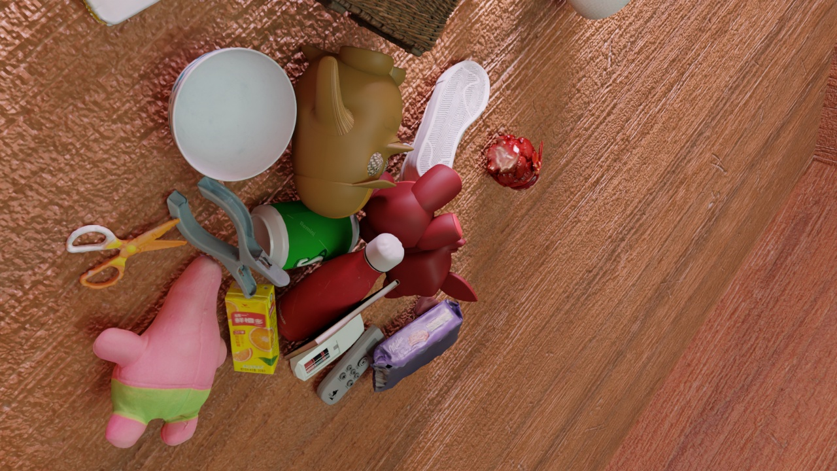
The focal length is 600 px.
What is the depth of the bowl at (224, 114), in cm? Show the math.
Edge pixels: (232, 47), (232, 181)
Physical span across the view ≈ 14.9 cm
Apparent span = 181 − 47 = 134 px
Depth = focal length × physical span ÷ apparent span = 600 × 14.9 ÷ 134 = 66.7 cm
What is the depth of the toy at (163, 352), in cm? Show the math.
Edge pixels: (188, 265), (188, 439)
Physical span across the view ≈ 21.4 cm
Apparent span = 439 − 265 = 174 px
Depth = focal length × physical span ÷ apparent span = 600 × 21.4 ÷ 174 = 73.8 cm
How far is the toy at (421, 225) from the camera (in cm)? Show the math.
Edge pixels: (432, 166), (431, 296)
Physical span across the view ≈ 18.1 cm
Apparent span = √((432 − 431)² + (296 − 166)²) = 130 px
Depth = focal length × physical span ÷ apparent span = 600 × 18.1 ÷ 130 = 83.5 cm
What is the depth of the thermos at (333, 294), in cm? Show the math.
Edge pixels: (279, 331), (399, 240)
Physical span across the view ≈ 20.4 cm
Apparent span = √((399 − 279)² + (331 − 240)²) = 151 px
Depth = focal length × physical span ÷ apparent span = 600 × 20.4 ÷ 151 = 81.1 cm
